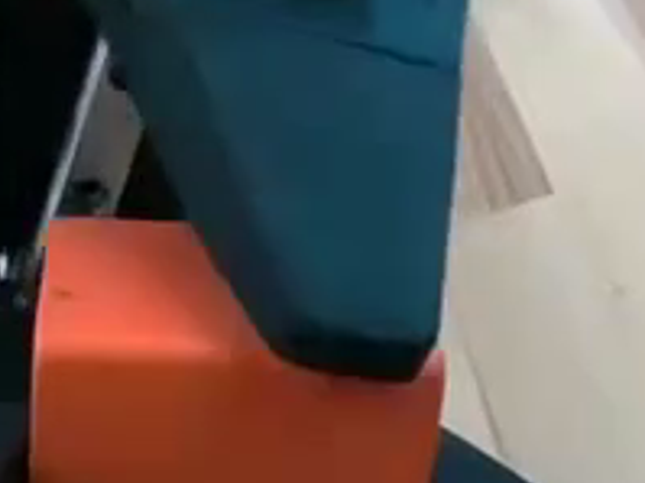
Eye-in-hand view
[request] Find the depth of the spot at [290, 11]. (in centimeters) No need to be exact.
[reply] ~10 cm.
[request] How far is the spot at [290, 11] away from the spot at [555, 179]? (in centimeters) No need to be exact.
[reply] ~32 cm.
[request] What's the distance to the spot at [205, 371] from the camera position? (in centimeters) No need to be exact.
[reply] ~8 cm.
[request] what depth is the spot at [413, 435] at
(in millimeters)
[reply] ~84 mm.
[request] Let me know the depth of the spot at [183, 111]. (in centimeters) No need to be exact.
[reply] ~9 cm.
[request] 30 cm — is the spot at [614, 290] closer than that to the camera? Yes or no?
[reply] No.
